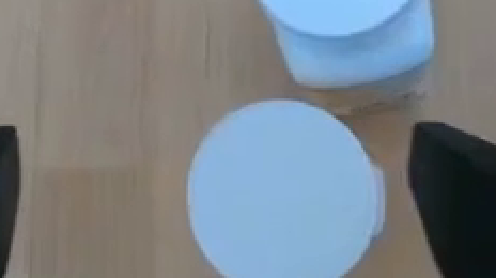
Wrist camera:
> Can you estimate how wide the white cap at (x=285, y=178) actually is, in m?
0.044 m
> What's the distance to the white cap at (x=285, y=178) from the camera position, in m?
0.161 m
